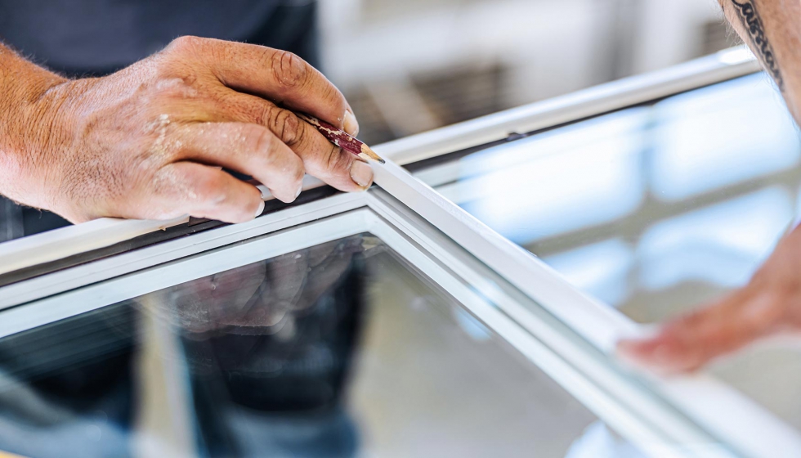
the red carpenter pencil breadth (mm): 7
